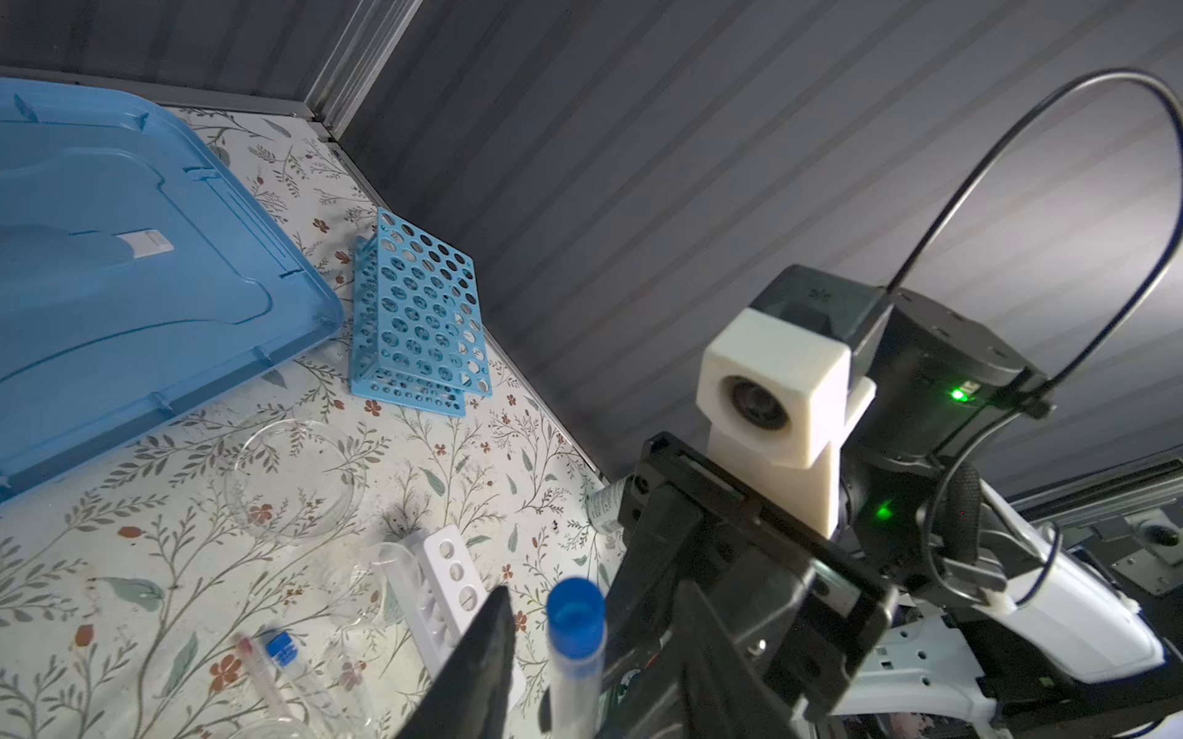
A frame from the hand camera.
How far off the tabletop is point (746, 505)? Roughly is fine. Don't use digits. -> Thirty-one centimetres.
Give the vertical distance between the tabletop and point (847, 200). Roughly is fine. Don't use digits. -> Forty-six centimetres.
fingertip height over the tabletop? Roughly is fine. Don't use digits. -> Twenty-nine centimetres.
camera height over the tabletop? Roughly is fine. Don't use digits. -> Thirty-six centimetres.
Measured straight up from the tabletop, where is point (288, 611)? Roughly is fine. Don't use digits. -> Zero centimetres.
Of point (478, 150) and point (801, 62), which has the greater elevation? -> Point (801, 62).
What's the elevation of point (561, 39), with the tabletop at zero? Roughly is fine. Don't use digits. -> Twenty-nine centimetres.
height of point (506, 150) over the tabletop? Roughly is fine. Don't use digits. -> Sixteen centimetres.
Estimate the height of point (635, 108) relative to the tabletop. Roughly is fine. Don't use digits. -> Thirty-two centimetres.
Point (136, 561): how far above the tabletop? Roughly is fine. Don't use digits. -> Zero centimetres.
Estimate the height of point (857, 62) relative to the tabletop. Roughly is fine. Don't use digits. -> Fifty-two centimetres.
